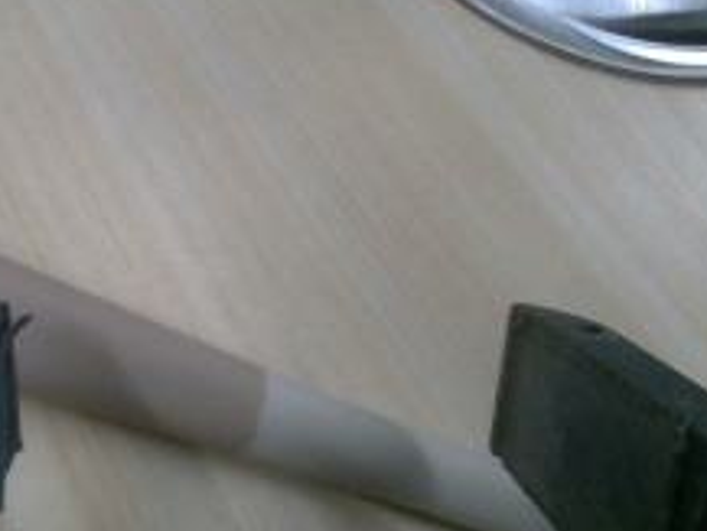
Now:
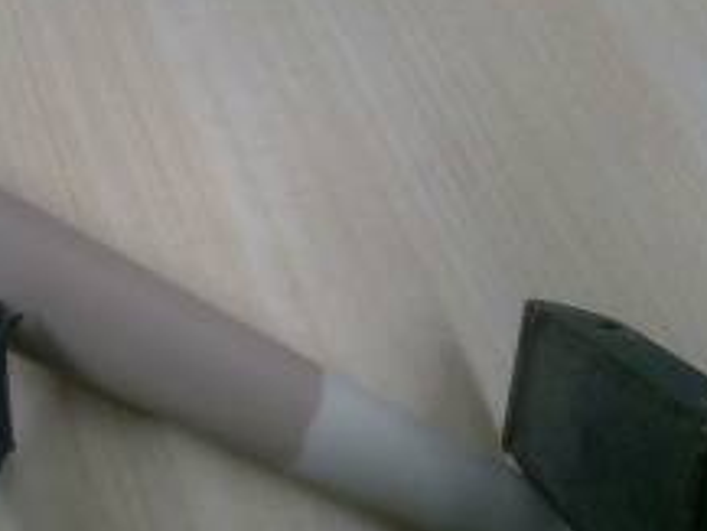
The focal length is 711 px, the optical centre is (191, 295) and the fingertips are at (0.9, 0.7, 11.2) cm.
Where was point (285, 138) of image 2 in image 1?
[208, 195]
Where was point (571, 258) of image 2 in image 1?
[445, 270]
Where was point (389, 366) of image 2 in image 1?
[314, 367]
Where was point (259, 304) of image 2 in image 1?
[203, 328]
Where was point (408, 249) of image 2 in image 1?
[318, 274]
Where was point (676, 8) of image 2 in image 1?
[495, 75]
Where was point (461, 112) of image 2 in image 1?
[345, 164]
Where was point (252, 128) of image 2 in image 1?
[181, 189]
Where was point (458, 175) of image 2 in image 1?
[349, 213]
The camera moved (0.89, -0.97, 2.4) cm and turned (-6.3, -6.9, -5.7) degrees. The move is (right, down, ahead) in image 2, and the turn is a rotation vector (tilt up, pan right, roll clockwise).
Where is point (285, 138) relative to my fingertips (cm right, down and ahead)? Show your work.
Same point in image 1: (208, 195)
Lens distortion: small
Without the rotation = (208, 195) rotated by (6.3, 6.9, 5.7) degrees = (310, 119)
Disparity in x = 310 - 285 = 25 px
Pixels from centre = 310 - 191 = 119 px
Depth = (focal length × move right - pixels from centre × move ahead) / disparity = (711 × 0.89 - 119 × 2.4) / 25 = (632.79 - 285.6) / 25 = 347.19 / 25 = 13.9 cm
Right of the camera = (x - centre x) × depth / focal length = (285 - 191) × 13.9 / 711 = 1.8 cm
Down from the camera = (y - centre y) × depth / focal length = (138 - 295) × 13.9 / 711 = -3.1 cm
From the fingertips = (right, down, depth) - fingertips = (1.8, -3.1, 13.9) - (0.9, 0.7, 11.2) = (0.9, -3.8, 2.7) cm
Between the fingers? no
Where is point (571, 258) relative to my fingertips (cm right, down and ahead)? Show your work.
Same point in image 1: (445, 270)
Lens distortion: small
Without the rotation = (445, 270) rotated by (6.3, 6.9, 5.7) degrees = (554, 219)
Disparity in y = 219 - 258 = -39 px
Pixels from centre = 219 - 295 = -76 px
Depth = (focal length × move down - pixels from centre × move ahead) / disparity = (711 × (-0.97) - (-76) × 2.4) / (-39) = (-689.67 - (-182.4)) / (-39) = -507.27 / (-39) = 13.0 cm
Right of the camera = (x - centre x) × depth / focal length = (571 - 191) × 13.0 / 711 = 6.9 cm
Down from the camera = (y - centre y) × depth / focal length = (258 - 295) × 13.0 / 711 = -0.7 cm
From the fingertips = (right, down, depth) - fingertips = (6.9, -0.7, 13.0) - (0.9, 0.7, 11.2) = (6.0, -1.4, 1.8) cm
Between the fingers? no
